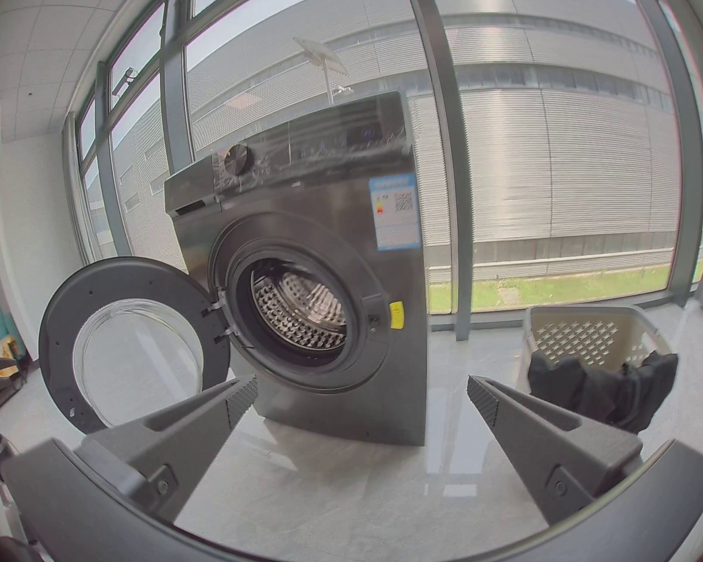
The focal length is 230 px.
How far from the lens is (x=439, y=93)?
601 millimetres

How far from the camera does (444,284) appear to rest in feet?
3.362

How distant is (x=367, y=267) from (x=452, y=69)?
784 mm

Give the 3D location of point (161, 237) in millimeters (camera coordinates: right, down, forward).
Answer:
(-1443, -306, 1376)

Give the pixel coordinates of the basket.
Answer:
[590,334]

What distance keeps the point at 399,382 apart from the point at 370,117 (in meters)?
0.494

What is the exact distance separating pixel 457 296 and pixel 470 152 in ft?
1.980

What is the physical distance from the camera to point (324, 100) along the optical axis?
81.3 cm

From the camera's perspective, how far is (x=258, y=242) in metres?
0.414

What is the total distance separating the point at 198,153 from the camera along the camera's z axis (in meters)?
1.112

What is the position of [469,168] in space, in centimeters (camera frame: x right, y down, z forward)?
(41.3, -38.9, 67.1)

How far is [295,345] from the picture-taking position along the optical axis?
601 millimetres

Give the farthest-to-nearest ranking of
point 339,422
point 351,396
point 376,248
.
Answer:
point 339,422, point 351,396, point 376,248

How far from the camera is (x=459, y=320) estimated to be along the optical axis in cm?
91.5

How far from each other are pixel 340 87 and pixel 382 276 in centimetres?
92.4

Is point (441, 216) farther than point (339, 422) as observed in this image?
Yes

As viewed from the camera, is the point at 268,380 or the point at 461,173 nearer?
the point at 268,380

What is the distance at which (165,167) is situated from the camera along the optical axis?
1.102 metres
